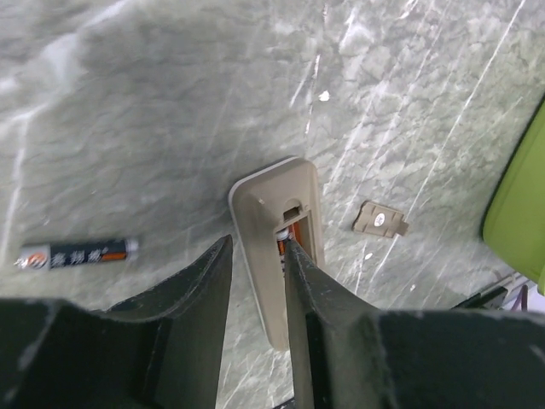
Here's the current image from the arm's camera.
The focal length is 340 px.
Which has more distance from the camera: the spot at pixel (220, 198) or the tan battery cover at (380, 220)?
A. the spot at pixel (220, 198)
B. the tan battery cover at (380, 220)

B

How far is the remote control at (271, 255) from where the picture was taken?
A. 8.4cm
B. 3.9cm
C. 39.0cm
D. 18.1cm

D

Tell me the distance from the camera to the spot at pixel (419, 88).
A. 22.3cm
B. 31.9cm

A

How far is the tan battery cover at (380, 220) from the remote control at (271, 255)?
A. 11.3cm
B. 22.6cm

A

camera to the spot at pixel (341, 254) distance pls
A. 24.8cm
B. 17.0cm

A

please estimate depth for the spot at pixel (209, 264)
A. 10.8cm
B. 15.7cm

A

